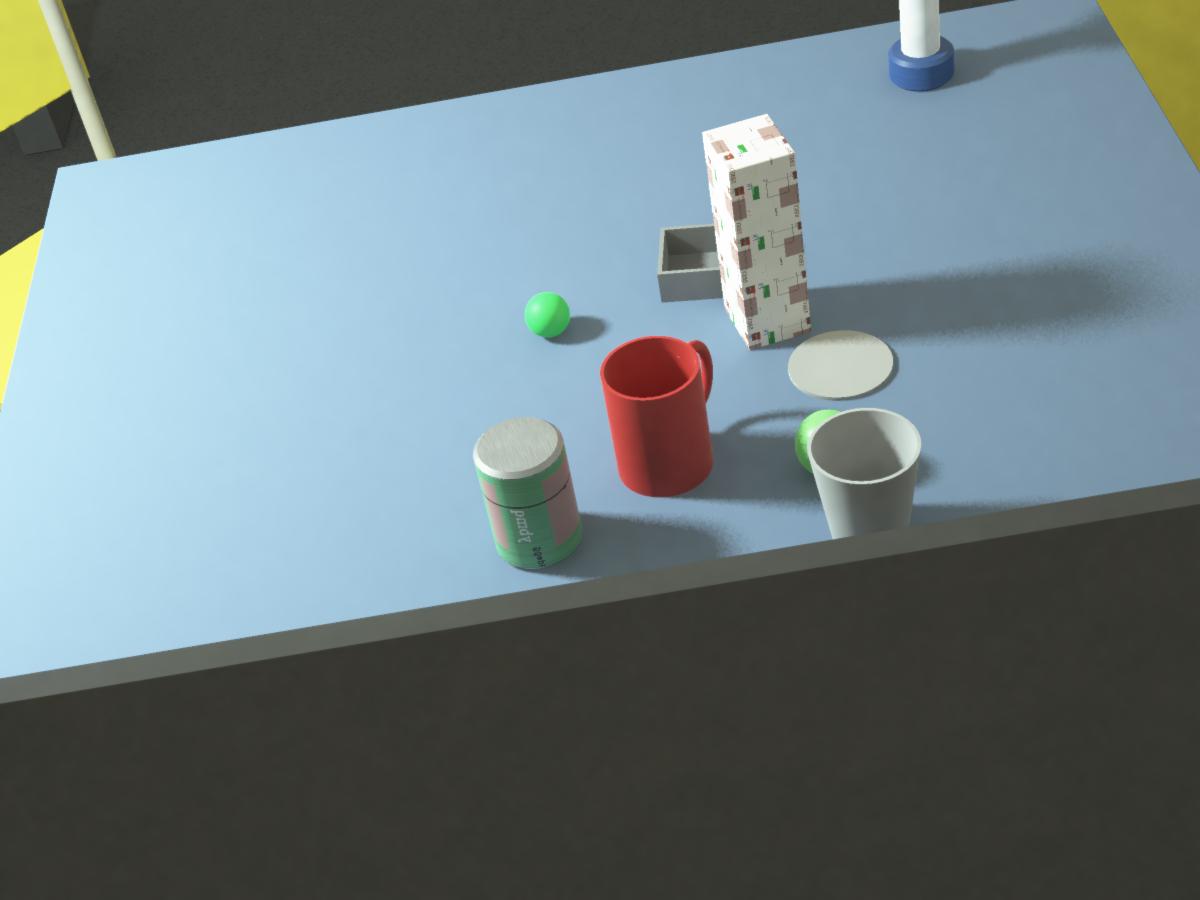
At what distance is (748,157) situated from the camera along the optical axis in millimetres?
1612

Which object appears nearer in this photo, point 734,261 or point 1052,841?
point 1052,841

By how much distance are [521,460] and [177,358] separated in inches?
20.10

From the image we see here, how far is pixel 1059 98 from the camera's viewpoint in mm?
1965

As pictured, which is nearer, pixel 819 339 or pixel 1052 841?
pixel 1052 841

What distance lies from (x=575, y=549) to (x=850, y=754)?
448 millimetres

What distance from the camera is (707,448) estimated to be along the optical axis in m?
1.600

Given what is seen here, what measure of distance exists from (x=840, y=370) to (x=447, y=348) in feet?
1.248

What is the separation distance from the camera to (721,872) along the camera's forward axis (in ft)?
4.047

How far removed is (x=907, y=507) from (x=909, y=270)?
1.224 ft

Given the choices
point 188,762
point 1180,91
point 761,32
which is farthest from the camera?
point 761,32

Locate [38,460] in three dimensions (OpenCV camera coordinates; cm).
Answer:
(-52.7, 1.0, 176.4)

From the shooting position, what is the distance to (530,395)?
5.674ft

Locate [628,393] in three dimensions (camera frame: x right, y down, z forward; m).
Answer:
(0.025, -0.049, 1.618)

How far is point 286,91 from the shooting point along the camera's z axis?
12.914 feet

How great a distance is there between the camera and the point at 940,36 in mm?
2024

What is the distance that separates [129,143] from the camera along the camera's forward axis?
387.1 centimetres
